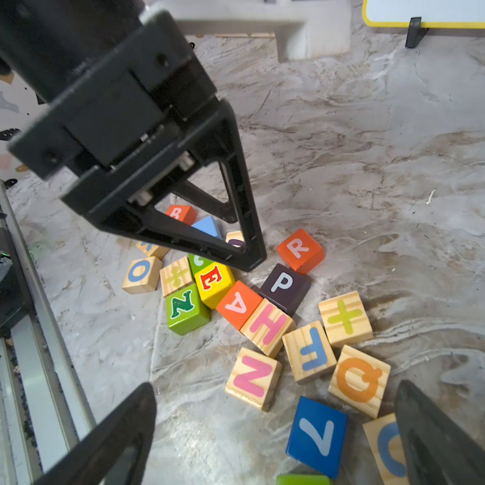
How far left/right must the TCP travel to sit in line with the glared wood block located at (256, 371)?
Left: 0.014 m.
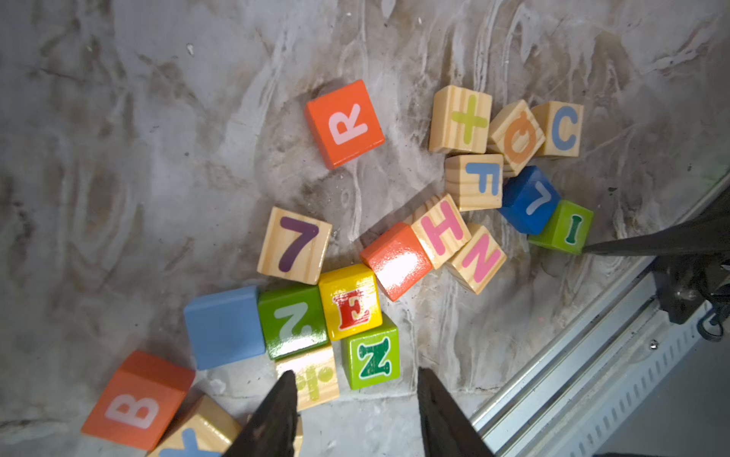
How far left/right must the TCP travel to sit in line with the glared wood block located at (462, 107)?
Right: 0.055 m.
